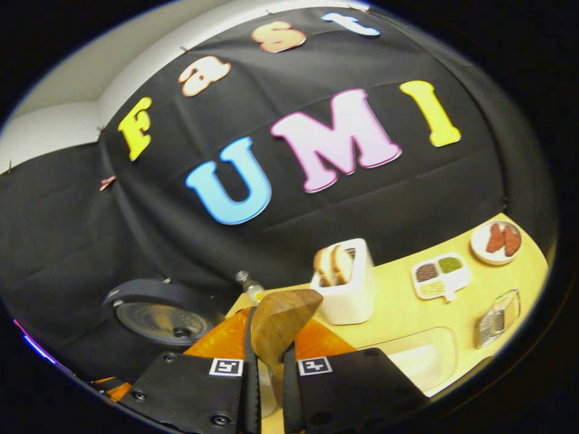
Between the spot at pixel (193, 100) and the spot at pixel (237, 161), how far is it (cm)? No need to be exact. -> 38cm
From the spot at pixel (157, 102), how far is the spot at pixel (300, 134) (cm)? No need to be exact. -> 73cm
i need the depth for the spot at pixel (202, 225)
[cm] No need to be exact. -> 76cm
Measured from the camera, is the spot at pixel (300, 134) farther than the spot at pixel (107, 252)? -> nope
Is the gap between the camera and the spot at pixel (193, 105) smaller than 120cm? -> yep
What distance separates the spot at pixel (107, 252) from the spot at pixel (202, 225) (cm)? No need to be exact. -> 80cm
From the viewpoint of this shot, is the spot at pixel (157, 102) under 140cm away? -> yep
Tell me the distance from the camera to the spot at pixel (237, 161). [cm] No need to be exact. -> 62cm
